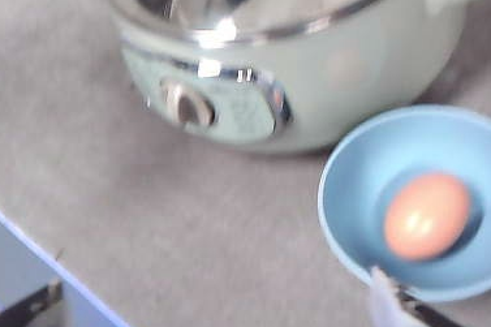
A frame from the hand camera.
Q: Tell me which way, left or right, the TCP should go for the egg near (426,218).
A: The egg near (426,218)? right.
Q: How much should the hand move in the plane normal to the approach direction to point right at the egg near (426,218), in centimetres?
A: Go 11.9 cm right and 7.1 cm down.
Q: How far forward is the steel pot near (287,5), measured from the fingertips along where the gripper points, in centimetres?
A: 39.2 cm more.
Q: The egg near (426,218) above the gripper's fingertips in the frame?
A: Yes.
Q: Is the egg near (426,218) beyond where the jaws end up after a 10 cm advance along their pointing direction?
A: Yes
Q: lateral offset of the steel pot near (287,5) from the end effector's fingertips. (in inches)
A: It comes to 2.1 in right.
